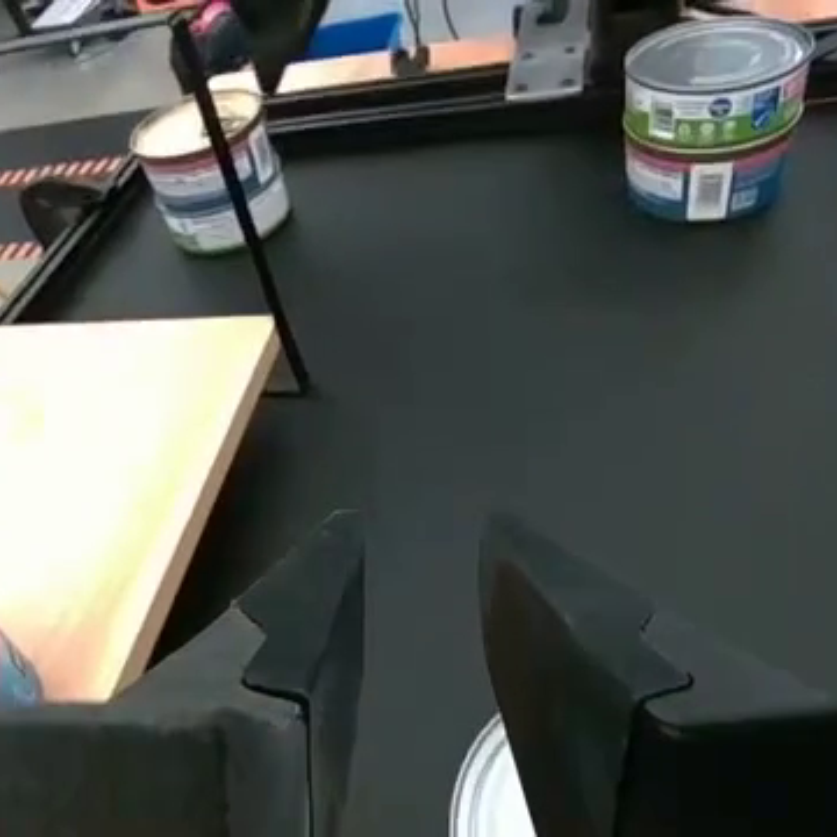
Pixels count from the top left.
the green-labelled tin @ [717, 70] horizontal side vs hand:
Right
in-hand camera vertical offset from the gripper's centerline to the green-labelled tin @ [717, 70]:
Up: 9.4 centimeters
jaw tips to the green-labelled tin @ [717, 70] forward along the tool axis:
31.4 centimeters
